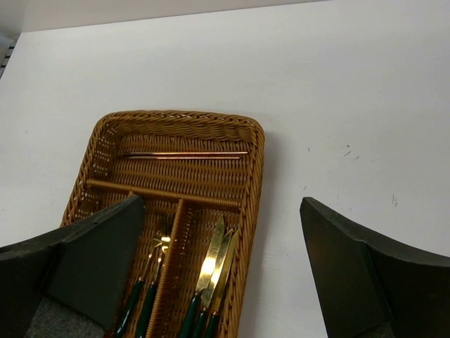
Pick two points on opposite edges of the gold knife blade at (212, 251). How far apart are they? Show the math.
True size ≈ 10.4 cm
Edges: (199, 292), (223, 220)
Apparent size = √((223 − 199)² + (292 − 220)²) = 76 px
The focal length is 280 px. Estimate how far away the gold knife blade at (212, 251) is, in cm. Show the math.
Depth = focal length × true size / apparent size = 280 × 10.4 / 76 = 38.3 cm
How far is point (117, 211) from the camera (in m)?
0.117
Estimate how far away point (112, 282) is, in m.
0.112
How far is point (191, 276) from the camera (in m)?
0.394
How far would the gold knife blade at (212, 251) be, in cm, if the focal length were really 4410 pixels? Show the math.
Depth = focal length × true size / apparent size = 4410 × 10.4 / 76 = 603.5 cm
